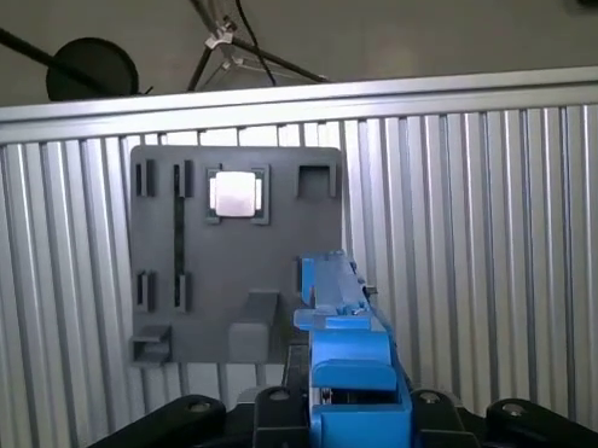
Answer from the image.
For the surface at (556, 355) versus the surface at (230, 11), closer to the camera is the surface at (556, 355).
The surface at (401, 337) sits 0.479 meters from the camera.
The distance from the camera to the surface at (448, 371) is 0.480 meters.
The distance from the camera to the surface at (74, 275) comes out to 0.474 meters.
The camera is separated from the surface at (410, 80) by 0.467 meters.
The surface at (414, 355) has a depth from the camera of 0.480 meters.
